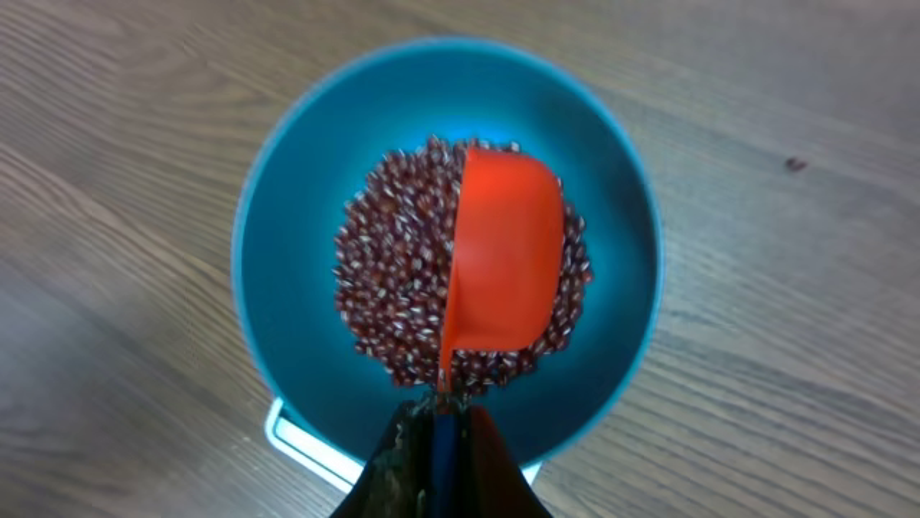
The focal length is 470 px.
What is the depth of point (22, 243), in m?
0.348
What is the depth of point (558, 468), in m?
0.260
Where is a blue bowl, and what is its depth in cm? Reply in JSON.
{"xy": [288, 216], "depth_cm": 21.5}
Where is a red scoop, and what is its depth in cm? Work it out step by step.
Location: (502, 252)
Opposite edges: (495, 350), (519, 154)
Apparent size = sqrt((519 - 495)^2 + (350 - 154)^2) = 197 px
Physical size ≈ 5.5 cm
Distance from the camera = focal length * physical size / apparent size = 470 * 5.5 / 197 = 13.1 cm
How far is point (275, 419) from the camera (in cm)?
28.0
